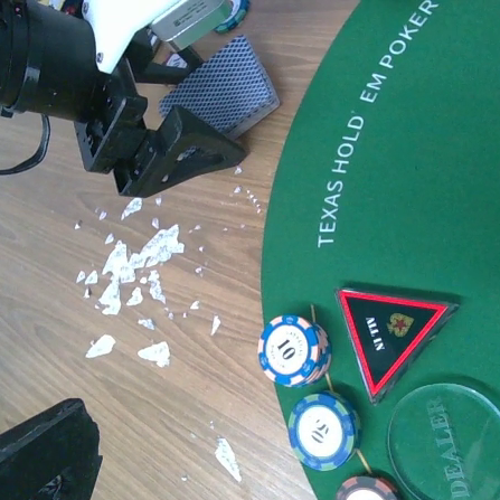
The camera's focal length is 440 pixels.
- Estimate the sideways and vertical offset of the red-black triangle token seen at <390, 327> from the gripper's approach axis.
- 4.6 cm to the right, 5.7 cm down
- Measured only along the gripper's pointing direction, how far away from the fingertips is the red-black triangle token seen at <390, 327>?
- 12.2 cm
